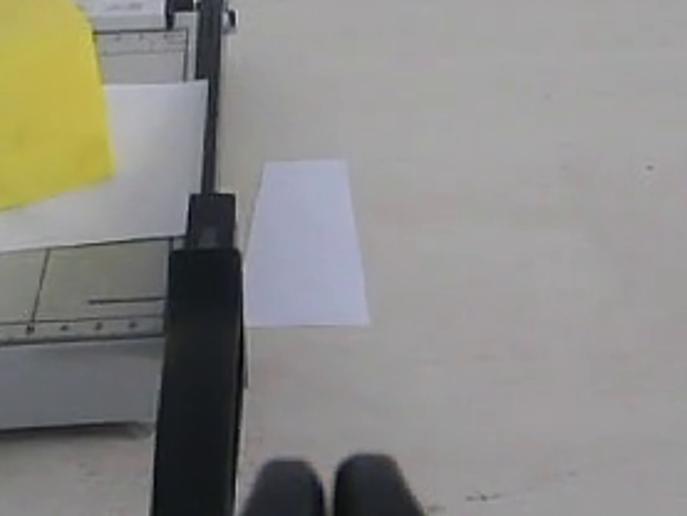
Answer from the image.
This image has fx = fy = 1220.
Does the spot at pixel <579, 365> or the spot at pixel <479, 155> sit farther from the camera? Answer in a sentence. It's the spot at pixel <479, 155>.
distance from camera to the spot at pixel <97, 85>, in centimeters? Round it. Tell me briefly. Around 41 centimeters.
Can you tell how much farther the camera is from the spot at pixel <524, 21> than from the spot at pixel <380, 400>, in centimeters? Round it. Answer in a sentence. Depth difference is 21 centimeters.
Find the distance between the spot at pixel <97, 85> and the spot at pixel <579, 365>. (in centimeters) Round it. Tell me briefly. About 18 centimeters.
Distance of the spot at pixel <328, 269> relative to the spot at pixel <380, 400>, in centimeters? Round it. Answer in a sentence. That's roughly 7 centimeters.
Give the depth of the spot at pixel <328, 269> relative to the camera. (in centimeters) Round it. Tell me briefly. Roughly 45 centimeters.
What distance separates the spot at pixel <78, 135> from the camera, in centimeters? Round it. Answer in a sentence. I'd say 41 centimeters.
